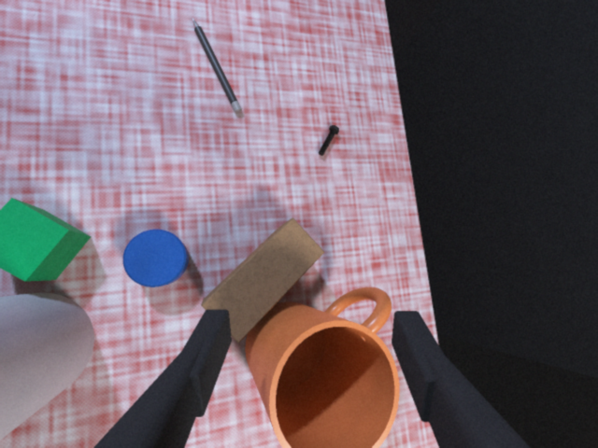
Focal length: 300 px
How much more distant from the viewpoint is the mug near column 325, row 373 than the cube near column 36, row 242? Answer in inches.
roughly 2.1 in

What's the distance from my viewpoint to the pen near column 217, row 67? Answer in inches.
roughly 10.6 in

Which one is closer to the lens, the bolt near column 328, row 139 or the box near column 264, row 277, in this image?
the box

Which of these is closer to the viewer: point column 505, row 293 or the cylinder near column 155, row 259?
the cylinder near column 155, row 259

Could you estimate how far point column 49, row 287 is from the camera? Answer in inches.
roughly 8.5 in

